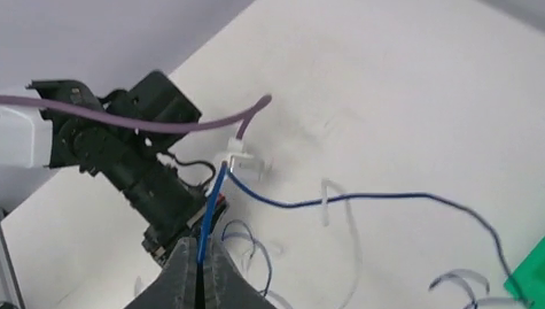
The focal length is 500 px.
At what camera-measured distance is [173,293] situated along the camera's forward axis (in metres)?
0.093

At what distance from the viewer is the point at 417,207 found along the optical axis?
535mm

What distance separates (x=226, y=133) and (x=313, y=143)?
127 millimetres

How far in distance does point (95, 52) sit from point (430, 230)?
54.3cm

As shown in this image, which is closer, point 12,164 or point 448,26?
point 12,164

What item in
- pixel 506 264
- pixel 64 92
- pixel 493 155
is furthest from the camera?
pixel 493 155

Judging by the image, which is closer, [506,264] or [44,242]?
[506,264]

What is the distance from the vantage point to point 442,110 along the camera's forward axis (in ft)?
1.905

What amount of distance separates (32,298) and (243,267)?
329 mm

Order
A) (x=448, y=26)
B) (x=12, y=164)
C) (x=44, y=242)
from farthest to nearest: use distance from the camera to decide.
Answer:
(x=44, y=242) > (x=448, y=26) > (x=12, y=164)

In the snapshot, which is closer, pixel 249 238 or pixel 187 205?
pixel 187 205

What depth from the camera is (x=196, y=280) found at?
0.346ft

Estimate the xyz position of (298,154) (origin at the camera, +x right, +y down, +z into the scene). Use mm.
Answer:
(30, 1, 619)

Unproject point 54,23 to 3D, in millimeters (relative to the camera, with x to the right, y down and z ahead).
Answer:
(-312, -188, 686)

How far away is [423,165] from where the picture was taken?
0.556 meters

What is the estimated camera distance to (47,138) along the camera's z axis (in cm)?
40.7

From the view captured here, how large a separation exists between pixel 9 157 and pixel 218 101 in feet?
1.177

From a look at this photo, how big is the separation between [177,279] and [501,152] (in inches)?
19.69

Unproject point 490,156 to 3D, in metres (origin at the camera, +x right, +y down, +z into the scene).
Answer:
(0.219, 0.004, 0.536)

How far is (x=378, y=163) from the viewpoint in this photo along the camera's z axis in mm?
576

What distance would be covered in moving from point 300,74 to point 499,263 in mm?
336

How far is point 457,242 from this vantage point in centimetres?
50.5

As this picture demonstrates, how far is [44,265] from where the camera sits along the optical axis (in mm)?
680
